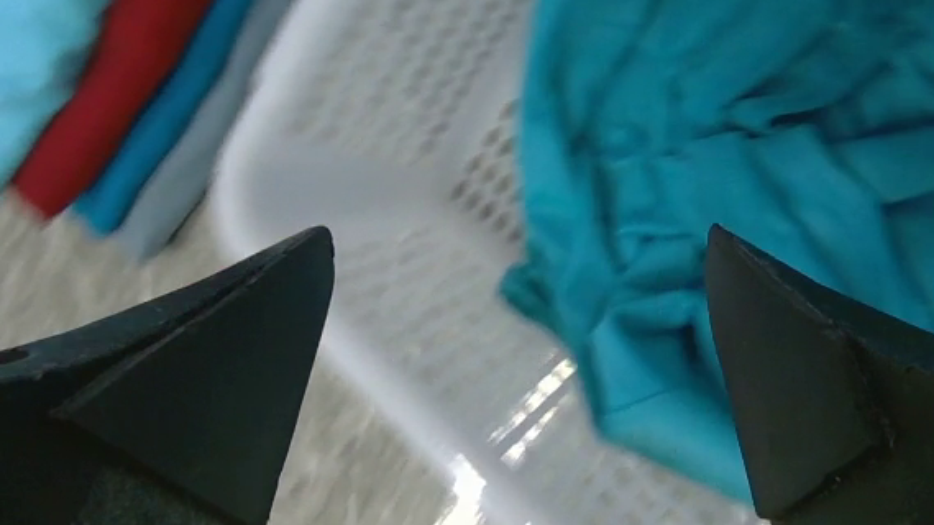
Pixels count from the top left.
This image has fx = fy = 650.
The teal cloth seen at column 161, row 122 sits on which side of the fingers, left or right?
Left.
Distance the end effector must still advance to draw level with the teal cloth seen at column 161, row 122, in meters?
0.159m.
